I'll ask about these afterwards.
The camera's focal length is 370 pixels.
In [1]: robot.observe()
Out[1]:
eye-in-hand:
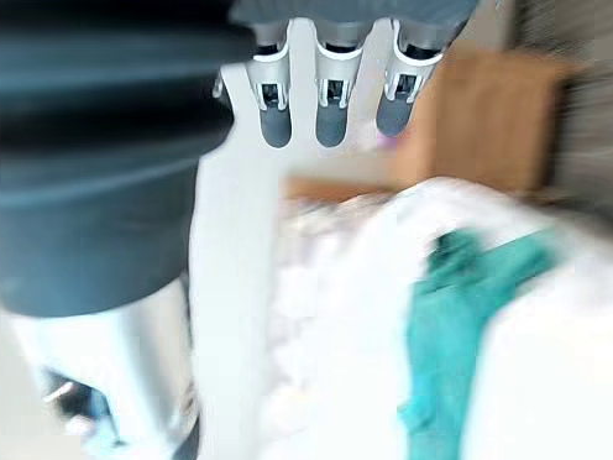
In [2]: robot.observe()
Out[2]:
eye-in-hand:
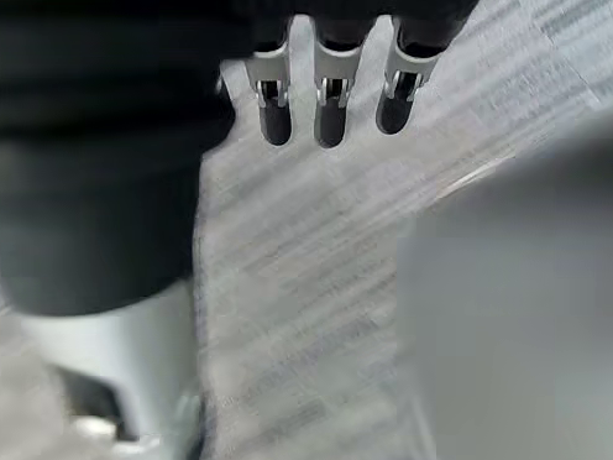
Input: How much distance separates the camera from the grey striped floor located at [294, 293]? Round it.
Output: 61 centimeters
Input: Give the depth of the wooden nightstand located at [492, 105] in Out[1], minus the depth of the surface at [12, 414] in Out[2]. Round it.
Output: 18 centimeters
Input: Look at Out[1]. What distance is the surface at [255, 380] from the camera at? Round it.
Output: 115 centimeters
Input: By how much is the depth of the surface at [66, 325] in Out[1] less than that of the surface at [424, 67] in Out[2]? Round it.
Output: 5 centimeters
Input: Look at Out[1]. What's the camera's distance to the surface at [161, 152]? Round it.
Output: 6 centimeters
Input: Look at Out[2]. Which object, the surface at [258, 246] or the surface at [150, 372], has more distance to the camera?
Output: the surface at [258, 246]
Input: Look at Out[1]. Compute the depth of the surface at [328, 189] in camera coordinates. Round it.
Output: 111 centimeters
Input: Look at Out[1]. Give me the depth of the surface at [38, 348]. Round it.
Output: 8 centimeters
